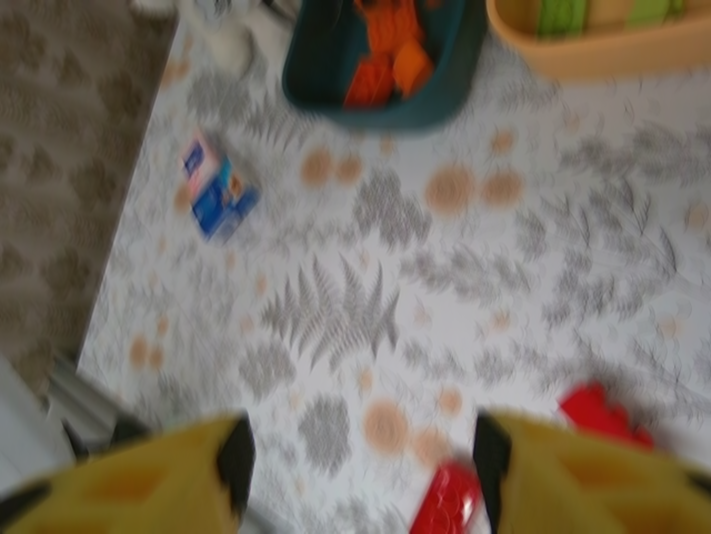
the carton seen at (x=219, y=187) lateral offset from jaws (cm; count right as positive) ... -15
